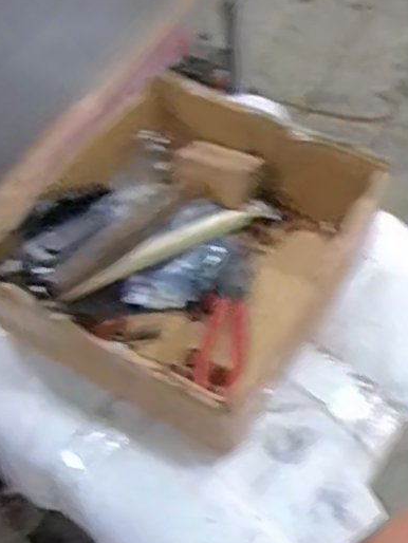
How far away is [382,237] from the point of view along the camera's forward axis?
859 mm

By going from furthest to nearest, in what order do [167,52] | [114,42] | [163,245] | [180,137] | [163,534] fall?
[114,42]
[167,52]
[180,137]
[163,245]
[163,534]

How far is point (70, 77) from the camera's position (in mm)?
1349

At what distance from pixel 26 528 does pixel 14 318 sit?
2.182ft

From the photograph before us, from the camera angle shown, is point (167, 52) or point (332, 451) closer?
point (332, 451)

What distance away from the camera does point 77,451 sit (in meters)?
0.76

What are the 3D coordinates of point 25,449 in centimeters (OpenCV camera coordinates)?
(-17.5, 17.6, 77.9)

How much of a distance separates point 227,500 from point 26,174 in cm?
48.7

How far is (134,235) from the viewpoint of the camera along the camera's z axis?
0.77 metres

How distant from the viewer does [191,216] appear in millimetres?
813

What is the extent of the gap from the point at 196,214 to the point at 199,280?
0.07 m

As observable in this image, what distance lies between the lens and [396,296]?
0.82 m

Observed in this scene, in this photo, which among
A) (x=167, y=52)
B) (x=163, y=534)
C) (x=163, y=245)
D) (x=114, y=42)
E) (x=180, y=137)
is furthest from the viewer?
(x=114, y=42)

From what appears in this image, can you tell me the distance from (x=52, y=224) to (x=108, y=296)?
0.09 m

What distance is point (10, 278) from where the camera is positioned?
72.0 cm

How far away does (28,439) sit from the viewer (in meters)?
0.78

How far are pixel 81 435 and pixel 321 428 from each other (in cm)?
23.2

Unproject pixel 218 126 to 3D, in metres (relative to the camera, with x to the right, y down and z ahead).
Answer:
(0.017, -0.161, 0.883)

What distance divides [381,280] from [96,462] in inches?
13.76

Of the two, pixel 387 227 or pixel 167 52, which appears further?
pixel 167 52

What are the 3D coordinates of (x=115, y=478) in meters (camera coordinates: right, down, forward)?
(-0.084, 0.197, 0.747)

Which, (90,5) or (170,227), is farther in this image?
(90,5)

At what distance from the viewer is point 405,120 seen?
6.860ft
